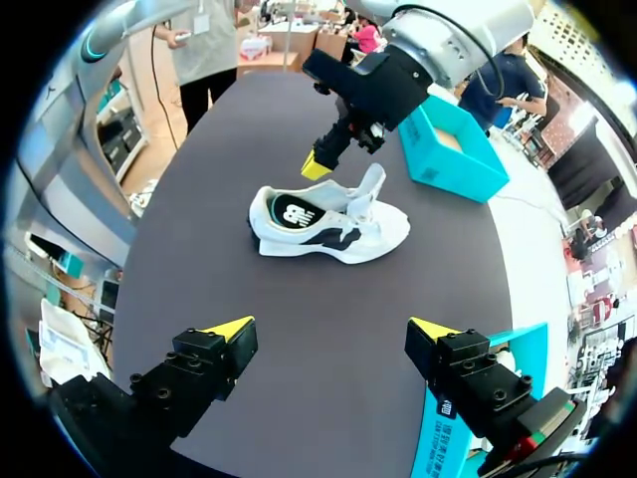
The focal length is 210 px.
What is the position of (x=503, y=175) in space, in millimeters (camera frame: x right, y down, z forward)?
(485, -197, 425)

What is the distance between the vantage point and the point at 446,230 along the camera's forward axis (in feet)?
1.53

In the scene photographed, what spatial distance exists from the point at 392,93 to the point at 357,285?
306 millimetres

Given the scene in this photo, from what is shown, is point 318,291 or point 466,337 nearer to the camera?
point 466,337

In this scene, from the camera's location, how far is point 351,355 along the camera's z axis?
319 mm

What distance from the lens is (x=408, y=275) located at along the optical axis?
0.40 meters

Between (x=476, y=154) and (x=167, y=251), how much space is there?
3.099 ft

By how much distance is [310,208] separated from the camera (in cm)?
33.5

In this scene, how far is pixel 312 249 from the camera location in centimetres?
35.7

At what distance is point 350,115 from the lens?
180 millimetres

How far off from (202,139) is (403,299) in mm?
634

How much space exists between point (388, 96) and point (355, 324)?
1.091 feet

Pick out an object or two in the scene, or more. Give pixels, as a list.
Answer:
- tongue (372, 185)

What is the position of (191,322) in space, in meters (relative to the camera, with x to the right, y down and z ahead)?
(-0.241, 0.132, 0.283)

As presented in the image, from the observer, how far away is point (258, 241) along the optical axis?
367 mm

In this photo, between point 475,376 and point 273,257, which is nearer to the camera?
point 475,376

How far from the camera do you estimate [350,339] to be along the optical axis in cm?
32.9

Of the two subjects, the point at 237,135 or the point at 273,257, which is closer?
the point at 273,257
